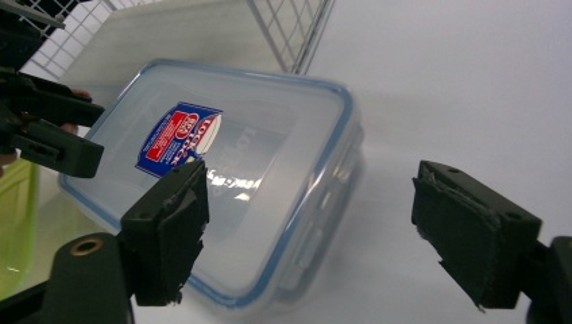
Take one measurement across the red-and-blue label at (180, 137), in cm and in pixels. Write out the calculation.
True span ≈ 5.0 cm
Opposite edges: (157, 176), (200, 106)
Span in the image = √((200 - 157)² + (176 - 106)²) = 82 px
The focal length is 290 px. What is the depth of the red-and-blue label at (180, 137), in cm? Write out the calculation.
Depth = focal length × true span / span in the image = 290 × 5.0 / 82 = 17.7 cm
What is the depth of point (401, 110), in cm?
22.0
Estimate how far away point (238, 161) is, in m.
0.15
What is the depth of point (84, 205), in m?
0.19
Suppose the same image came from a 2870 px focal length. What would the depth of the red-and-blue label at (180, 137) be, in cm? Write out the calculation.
Depth = focal length × true span / span in the image = 2870 × 5.0 / 82 = 175.0 cm
